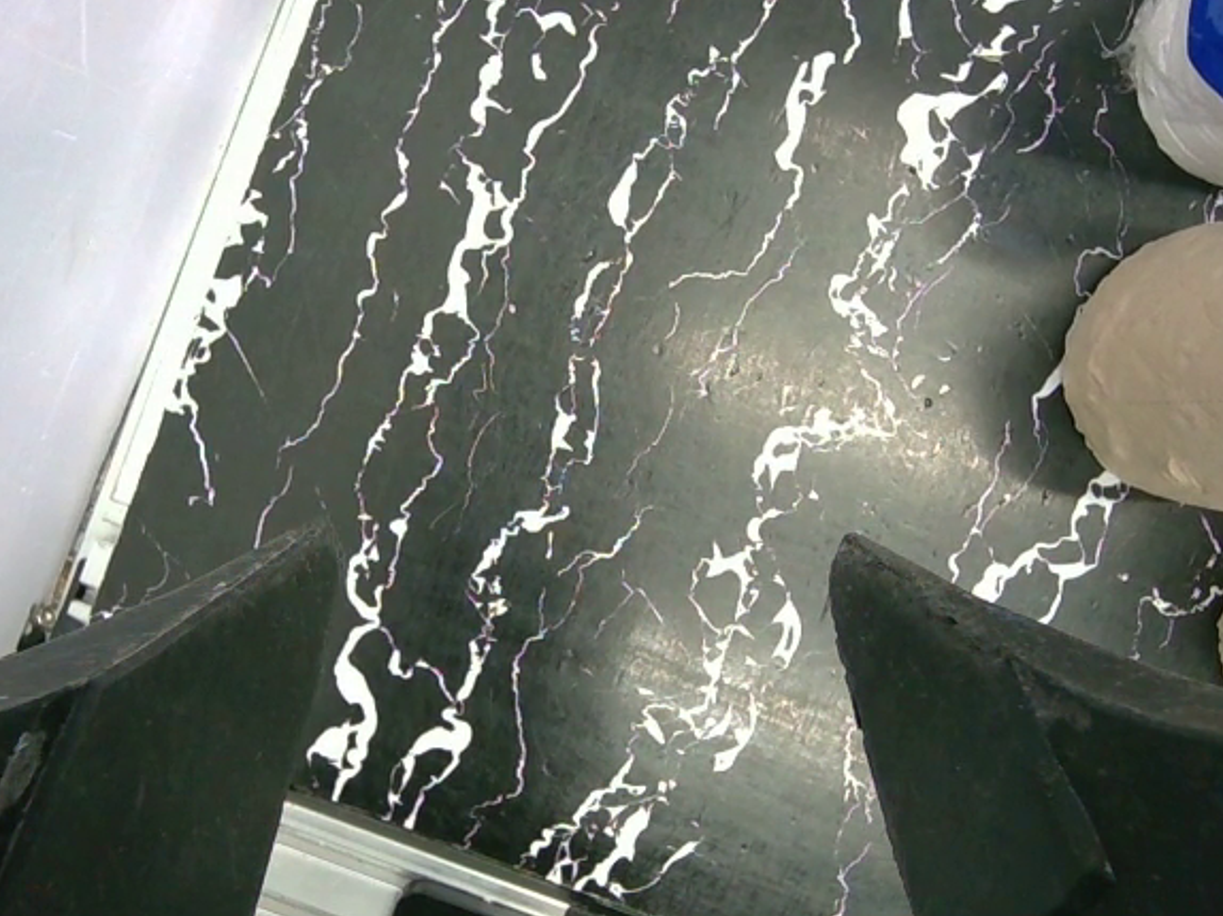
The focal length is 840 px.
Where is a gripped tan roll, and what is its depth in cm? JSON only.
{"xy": [1175, 352], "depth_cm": 28.3}
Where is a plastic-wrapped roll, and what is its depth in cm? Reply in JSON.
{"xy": [1204, 52], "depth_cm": 28.9}
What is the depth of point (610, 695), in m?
0.353
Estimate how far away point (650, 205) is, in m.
0.348
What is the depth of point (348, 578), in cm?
35.1
